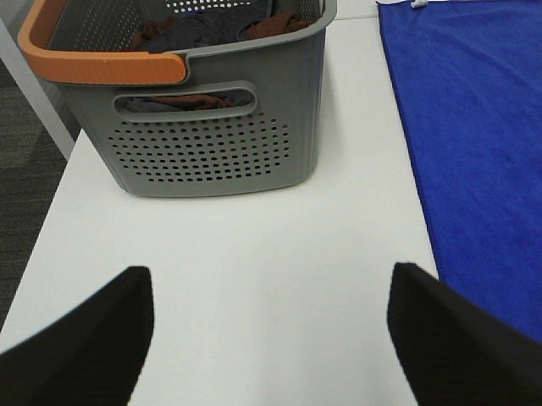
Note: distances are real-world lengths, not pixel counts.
* **point (x=271, y=229) → point (x=516, y=99) length:** 36.0 cm.
* **estimated depth of point (x=358, y=128):** 52.1 cm.
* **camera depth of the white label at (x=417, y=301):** Can't see any white label.
